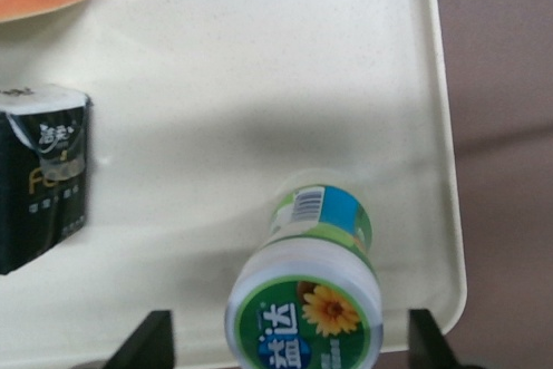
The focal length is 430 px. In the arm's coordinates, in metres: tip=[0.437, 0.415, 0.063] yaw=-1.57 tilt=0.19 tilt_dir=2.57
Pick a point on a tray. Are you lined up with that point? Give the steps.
Tray: at (275, 51)
Spot straight below the gripper: (294, 316)
Gap right in the picture ≈ -0.017 m
Gap up in the picture ≈ 0.091 m
Picture right, in the arm's axes = (cos(yaw), sin(yaw)) = (cos(-1.57), sin(-1.57)) = (0.001, -1.000)
Picture up, in the arm's axes = (-sin(yaw), cos(yaw)) = (1.000, 0.001)
Move = gap right × picture right + gap up × picture up = -0.017 × (0.001, -1.000) + 0.091 × (1.000, 0.001) = (0.091, 0.017) m
Goal = tip + move = (0.437, 0.415) + (0.091, 0.017) = (0.528, 0.432) m
Distance to move = √(0.091² + 0.017²) = 0.093 m
Lined up (within 0.02 m)? 0.093 ≥ 0.02, so no
